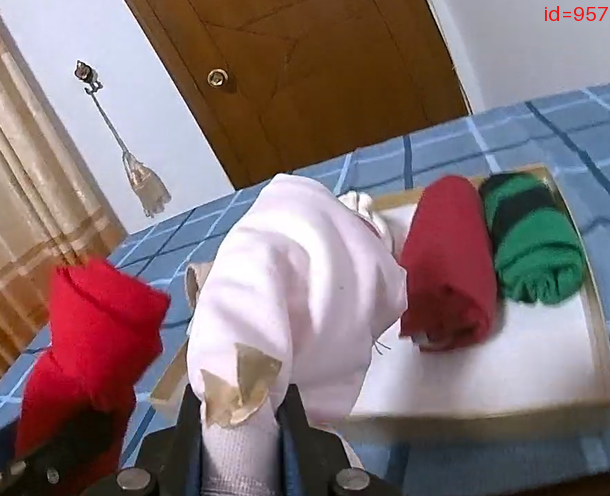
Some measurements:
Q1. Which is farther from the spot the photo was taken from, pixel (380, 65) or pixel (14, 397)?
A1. Pixel (380, 65).

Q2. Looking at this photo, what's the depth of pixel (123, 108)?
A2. 124.4 cm.

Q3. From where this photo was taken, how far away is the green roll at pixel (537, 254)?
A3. 22.6 cm.

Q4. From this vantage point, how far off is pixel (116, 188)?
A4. 134.9 cm.

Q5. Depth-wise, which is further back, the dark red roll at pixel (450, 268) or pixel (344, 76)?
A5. Pixel (344, 76).

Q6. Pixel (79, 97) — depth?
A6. 119.8 cm.

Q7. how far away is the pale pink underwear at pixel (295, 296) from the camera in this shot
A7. 12.6 cm.

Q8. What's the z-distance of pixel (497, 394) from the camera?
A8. 20.7 cm.

